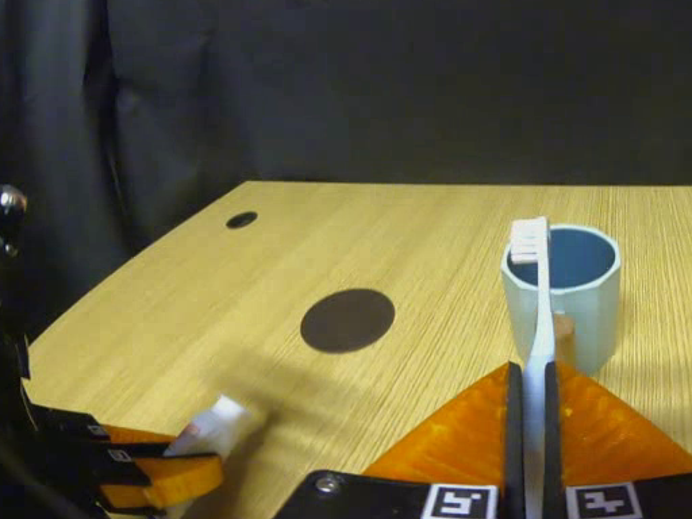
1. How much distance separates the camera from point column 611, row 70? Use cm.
roughly 35.3cm
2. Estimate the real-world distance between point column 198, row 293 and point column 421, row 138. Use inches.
roughly 15.2in
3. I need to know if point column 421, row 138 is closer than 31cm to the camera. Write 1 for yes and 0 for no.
0
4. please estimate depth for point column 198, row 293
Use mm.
roughly 537mm
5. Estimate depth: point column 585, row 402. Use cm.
roughly 10.9cm
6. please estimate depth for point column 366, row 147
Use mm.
roughly 650mm
